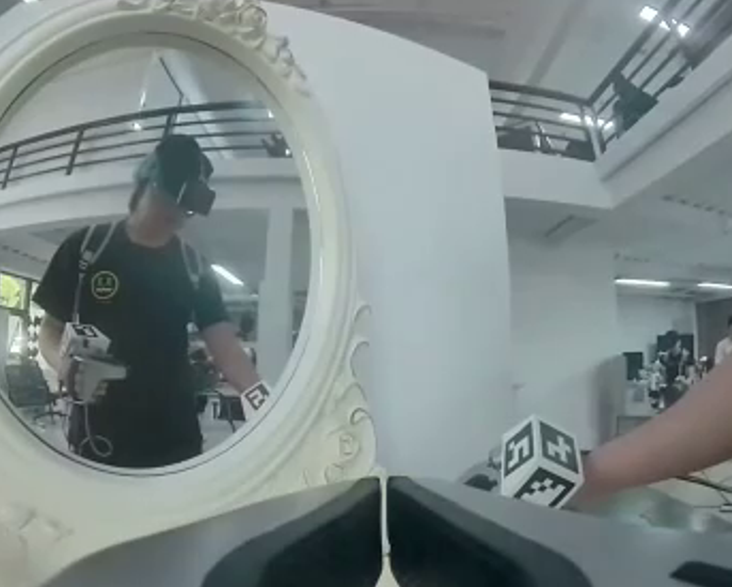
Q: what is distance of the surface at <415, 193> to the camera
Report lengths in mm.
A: 842 mm
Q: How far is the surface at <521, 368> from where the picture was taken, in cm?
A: 343.9 cm
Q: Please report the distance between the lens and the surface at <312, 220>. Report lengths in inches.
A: 20.5 in
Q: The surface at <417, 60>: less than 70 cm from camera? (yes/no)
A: no
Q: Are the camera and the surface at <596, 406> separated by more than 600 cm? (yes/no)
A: no
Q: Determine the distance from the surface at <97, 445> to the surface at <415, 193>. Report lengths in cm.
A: 83.0 cm
